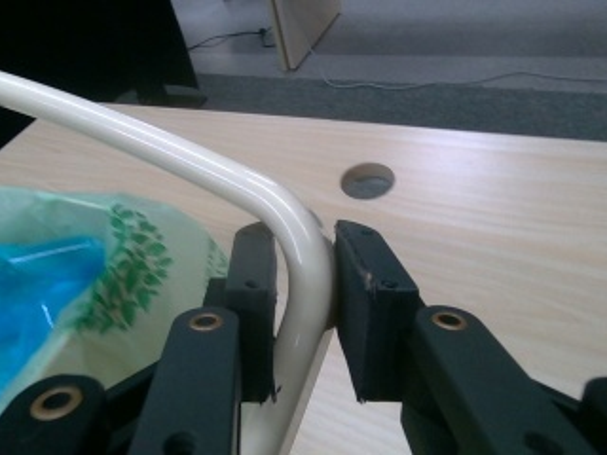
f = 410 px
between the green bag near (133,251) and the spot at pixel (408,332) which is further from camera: The green bag near (133,251)
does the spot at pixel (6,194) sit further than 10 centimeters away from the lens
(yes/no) Yes
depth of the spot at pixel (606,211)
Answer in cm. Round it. Roughly 33 centimeters
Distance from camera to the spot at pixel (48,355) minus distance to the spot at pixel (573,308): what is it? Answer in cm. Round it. Roughly -13 centimeters
